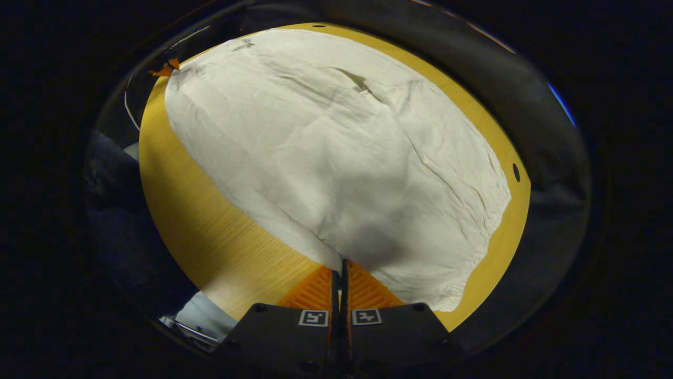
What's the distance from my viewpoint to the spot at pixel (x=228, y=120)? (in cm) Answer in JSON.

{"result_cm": 14.5}

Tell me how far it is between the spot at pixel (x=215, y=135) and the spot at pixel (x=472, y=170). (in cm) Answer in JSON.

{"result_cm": 34.5}

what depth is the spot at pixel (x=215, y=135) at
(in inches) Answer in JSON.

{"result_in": 5.6}

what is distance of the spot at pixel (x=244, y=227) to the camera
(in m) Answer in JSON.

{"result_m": 0.150}

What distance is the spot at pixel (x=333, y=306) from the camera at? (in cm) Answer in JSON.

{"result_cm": 7.6}

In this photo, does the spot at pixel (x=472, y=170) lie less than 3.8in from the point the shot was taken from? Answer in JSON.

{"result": false}

